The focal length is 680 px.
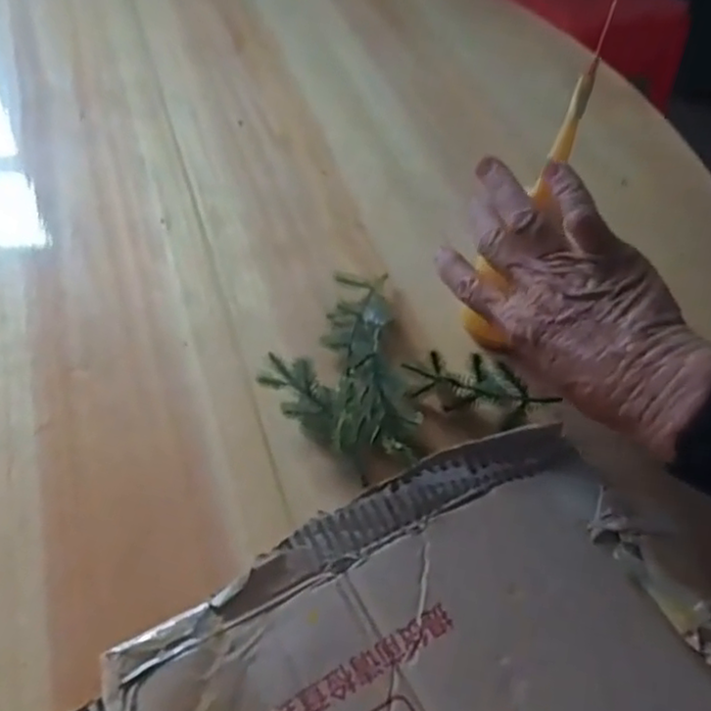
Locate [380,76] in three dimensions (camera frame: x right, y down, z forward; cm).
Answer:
(2.4, -26.5, 65.3)

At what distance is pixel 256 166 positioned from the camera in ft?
1.820

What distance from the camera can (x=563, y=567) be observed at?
351mm

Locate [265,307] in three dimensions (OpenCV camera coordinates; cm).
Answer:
(-6.1, -3.3, 46.2)

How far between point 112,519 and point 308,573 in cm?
11.0

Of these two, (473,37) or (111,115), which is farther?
(473,37)

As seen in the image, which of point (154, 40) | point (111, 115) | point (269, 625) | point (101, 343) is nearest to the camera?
point (269, 625)

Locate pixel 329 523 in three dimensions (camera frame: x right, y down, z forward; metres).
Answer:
(-0.014, 0.088, 0.353)

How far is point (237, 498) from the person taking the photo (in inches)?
14.61

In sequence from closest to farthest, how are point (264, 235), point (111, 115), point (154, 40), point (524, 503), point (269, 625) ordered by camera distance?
1. point (269, 625)
2. point (524, 503)
3. point (264, 235)
4. point (111, 115)
5. point (154, 40)

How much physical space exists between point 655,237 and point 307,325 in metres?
0.288

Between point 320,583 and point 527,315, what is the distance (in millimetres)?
175

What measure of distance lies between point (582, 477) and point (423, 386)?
0.105m

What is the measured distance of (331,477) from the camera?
1.265 feet

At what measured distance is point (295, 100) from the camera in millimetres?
615

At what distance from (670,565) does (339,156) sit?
0.394 metres

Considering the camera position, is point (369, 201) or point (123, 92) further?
point (123, 92)

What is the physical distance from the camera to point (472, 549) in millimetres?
351

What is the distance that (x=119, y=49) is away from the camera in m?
0.648

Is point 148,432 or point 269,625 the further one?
point 148,432

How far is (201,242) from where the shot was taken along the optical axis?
19.59 inches

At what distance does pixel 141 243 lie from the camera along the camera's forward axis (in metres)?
0.487
